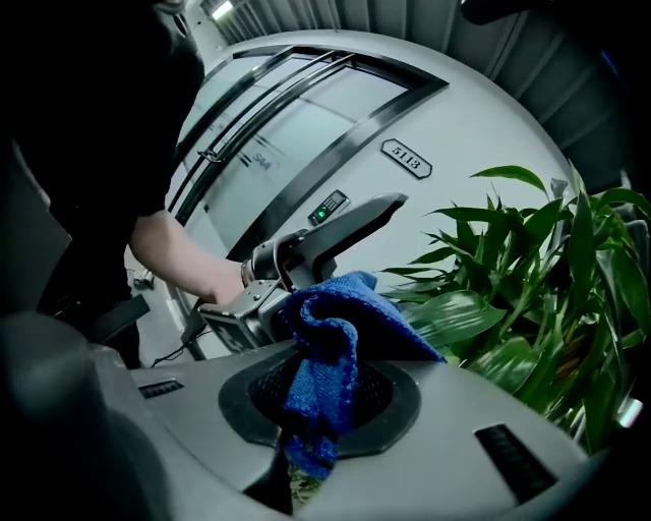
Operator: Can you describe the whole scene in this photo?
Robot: A wide, curved view shows a leafy green plant on the right and a person in dark clothes reaching in from the left. A blue cloth hangs in the middle over a grey surface with a dark opening. Behind them are a white wall and a door with glass panels.
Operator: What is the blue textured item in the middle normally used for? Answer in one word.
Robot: Cleaning
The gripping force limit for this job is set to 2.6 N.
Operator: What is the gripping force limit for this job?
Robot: 2.6 N
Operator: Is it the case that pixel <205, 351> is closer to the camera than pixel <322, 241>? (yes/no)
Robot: No.
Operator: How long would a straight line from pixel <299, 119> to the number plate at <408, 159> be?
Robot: 76.4 cm.
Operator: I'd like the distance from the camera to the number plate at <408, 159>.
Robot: 58.8 cm.
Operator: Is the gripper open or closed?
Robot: It isn't clear from this photo whether the gripper is open or closed.
